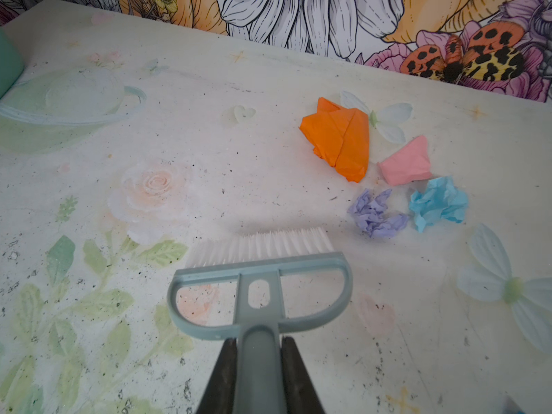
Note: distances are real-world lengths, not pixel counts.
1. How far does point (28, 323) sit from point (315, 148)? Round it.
It comes to 35 cm.
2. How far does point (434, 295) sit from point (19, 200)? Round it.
It comes to 49 cm.
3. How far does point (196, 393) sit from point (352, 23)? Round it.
It comes to 50 cm.
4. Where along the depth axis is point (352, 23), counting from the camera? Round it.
39 cm or so.
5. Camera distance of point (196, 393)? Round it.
Approximately 19 cm.
